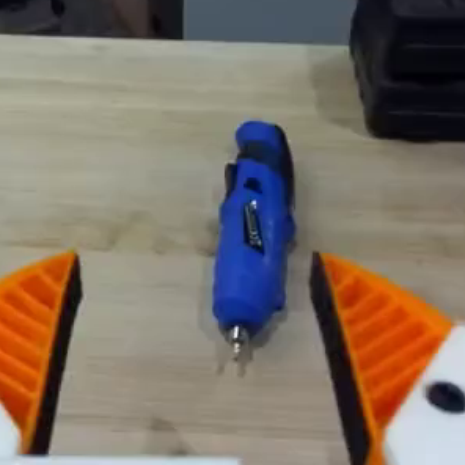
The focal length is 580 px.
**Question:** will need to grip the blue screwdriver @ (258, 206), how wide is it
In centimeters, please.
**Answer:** approximately 5.1 centimeters

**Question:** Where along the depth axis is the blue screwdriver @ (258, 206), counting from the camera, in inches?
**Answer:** approximately 16.3 inches

